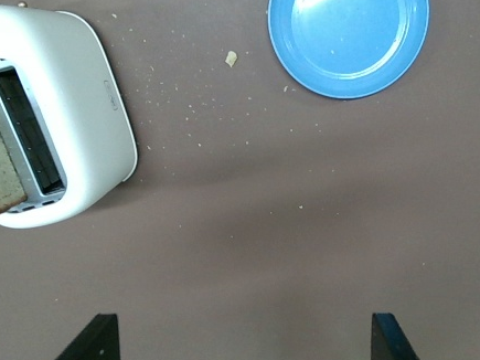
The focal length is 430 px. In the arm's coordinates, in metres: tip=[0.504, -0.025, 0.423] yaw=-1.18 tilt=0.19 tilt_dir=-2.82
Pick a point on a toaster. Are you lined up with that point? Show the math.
Toaster: pixel (39, 66)
Spot straight below the gripper: (270, 118)
Error right in the image ~ -0.217 m
Error up in the image ~ 0.082 m
Image right, in the arm's axes = (cos(yaw), sin(yaw)) = (cos(-1.18), sin(-1.18)) = (0.381, -0.925)
Image up, in the arm's axes = (-sin(yaw), cos(yaw)) = (0.925, 0.381)
Move = error right * image right + error up * image up = -0.217 * (0.381, -0.925) + 0.082 * (0.925, 0.381) = (-0.007, 0.232) m
Target = tip + move = (0.504, -0.025) + (-0.007, 0.232) = (0.497, 0.207) m
Distance to move = sqrt((-0.007)**2 + 0.232**2) = 0.232 m
Lined up (within 0.02 m)? 0.232 >= 0.02, so no
